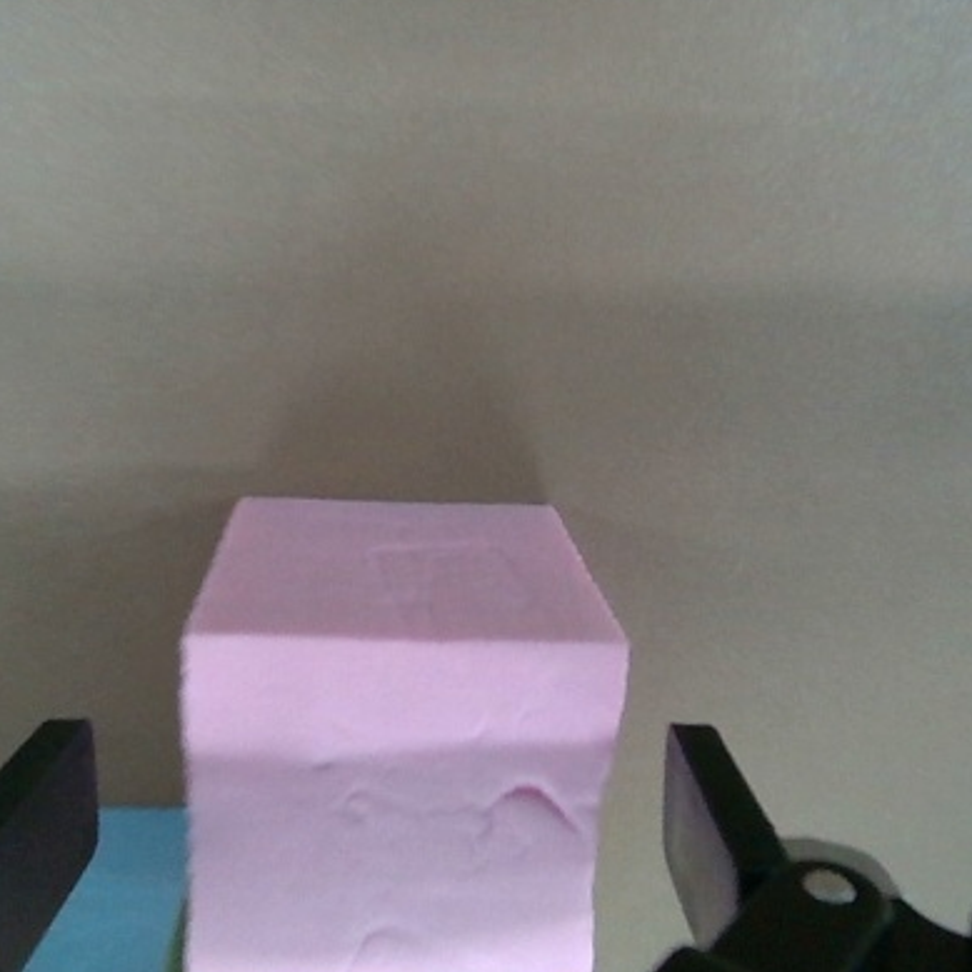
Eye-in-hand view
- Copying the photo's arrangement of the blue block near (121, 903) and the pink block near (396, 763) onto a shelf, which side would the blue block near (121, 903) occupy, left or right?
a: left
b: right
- a
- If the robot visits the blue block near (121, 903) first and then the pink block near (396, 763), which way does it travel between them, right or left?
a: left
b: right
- b
